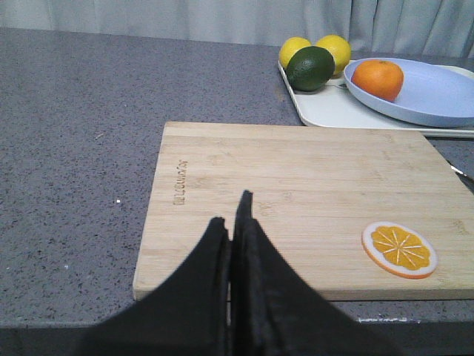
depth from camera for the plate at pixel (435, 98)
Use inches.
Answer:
24.2
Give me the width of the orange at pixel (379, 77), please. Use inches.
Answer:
2.7
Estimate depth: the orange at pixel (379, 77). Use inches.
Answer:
20.7
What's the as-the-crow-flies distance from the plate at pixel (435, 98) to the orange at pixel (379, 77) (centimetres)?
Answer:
15.6
